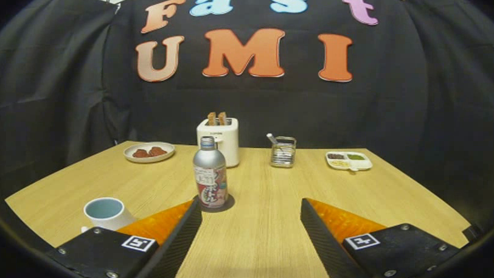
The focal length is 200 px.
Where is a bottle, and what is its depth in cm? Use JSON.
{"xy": [210, 175], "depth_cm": 35.9}
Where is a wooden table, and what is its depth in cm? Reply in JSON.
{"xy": [251, 247], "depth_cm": 26.5}
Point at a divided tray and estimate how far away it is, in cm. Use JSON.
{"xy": [348, 160], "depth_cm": 60.7}
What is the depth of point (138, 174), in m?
0.545
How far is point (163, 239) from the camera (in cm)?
8.4
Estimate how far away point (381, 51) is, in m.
0.653
